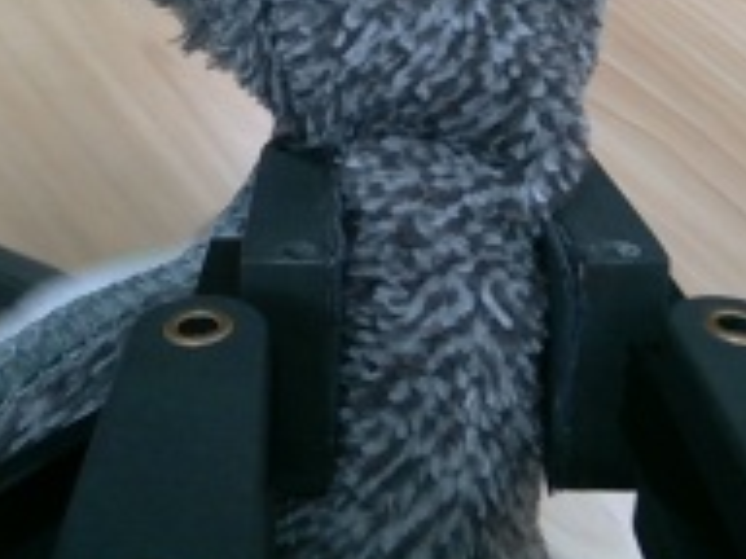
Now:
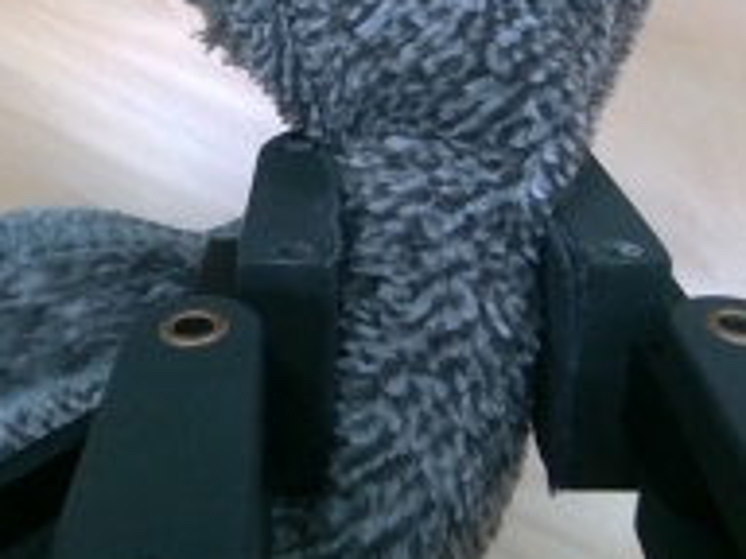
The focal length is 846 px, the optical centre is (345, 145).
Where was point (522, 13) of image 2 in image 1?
moved
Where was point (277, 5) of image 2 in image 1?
moved
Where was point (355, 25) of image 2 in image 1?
moved
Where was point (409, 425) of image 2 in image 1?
moved
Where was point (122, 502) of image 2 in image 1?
on the gripper
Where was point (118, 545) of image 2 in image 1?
on the gripper
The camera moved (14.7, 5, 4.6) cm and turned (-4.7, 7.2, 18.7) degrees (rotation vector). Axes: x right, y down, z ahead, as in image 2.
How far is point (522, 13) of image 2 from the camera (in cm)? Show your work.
Same point in image 1: it moved, so can't triangulate
Estimated depth ≈ 8.4 cm
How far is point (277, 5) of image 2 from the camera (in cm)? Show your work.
Same point in image 1: it moved, so can't triangulate
Estimated depth ≈ 9.0 cm
